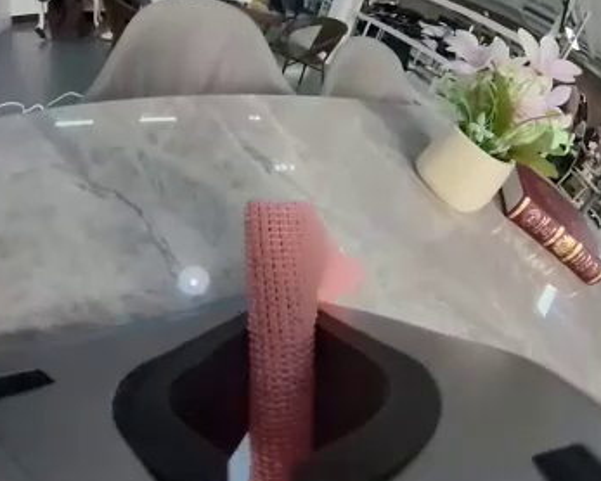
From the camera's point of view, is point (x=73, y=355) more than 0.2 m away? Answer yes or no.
No.

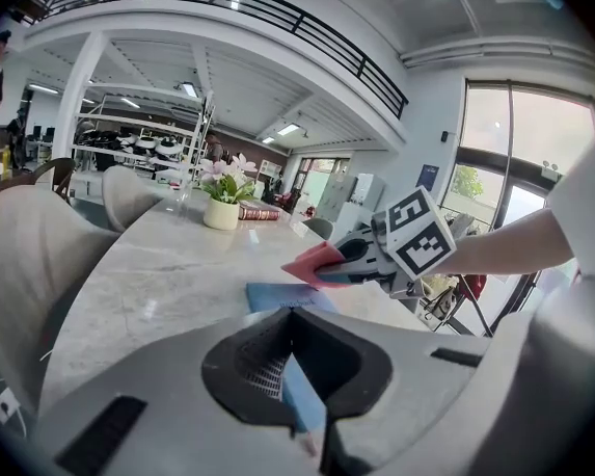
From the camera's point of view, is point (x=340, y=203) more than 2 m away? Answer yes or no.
Yes.

